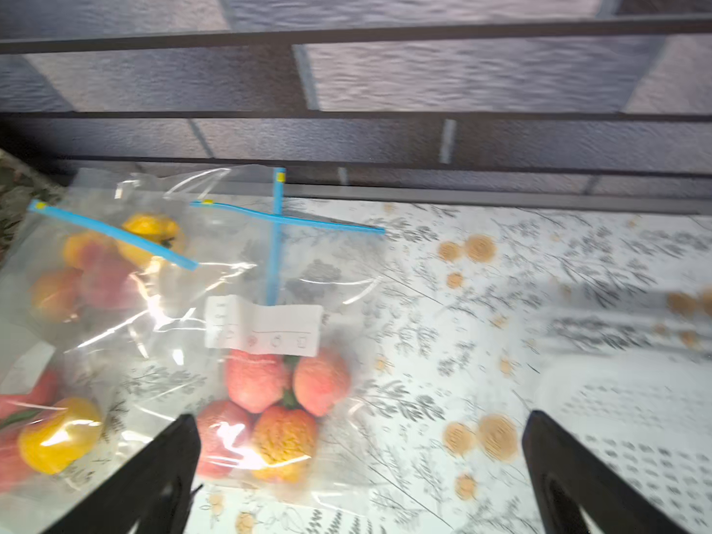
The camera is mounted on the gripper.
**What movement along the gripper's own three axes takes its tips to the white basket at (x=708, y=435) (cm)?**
right by 33.7 cm; down by 20.6 cm; forward by 14.5 cm

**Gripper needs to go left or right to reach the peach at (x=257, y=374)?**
left

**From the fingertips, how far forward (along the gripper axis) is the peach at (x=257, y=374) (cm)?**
18.8 cm

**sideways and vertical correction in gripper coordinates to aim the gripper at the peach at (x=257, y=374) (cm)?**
left by 10.7 cm; down by 18.1 cm

